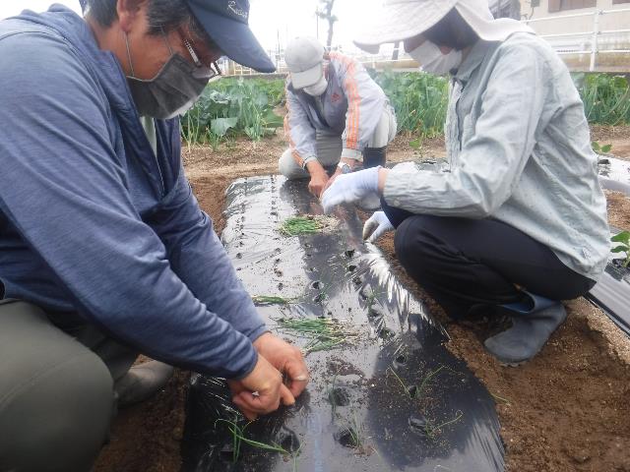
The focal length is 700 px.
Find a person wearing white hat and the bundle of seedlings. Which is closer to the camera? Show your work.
Person wearing white hat: pixel (332, 115), depth ≈ 325.0 cm
Bundle of seedlings: pixel (318, 332), depth ≈ 186.0 cm
Compare the depths: 186.0 < 325.0
Closer to the camera: bundle of seedlings
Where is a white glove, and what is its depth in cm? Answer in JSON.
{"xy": [350, 188], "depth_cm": 189.0}
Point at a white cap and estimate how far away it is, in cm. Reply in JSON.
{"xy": [304, 61], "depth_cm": 291.3}
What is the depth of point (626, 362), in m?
1.739
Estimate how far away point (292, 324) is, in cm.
189.0
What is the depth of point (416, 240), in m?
1.851
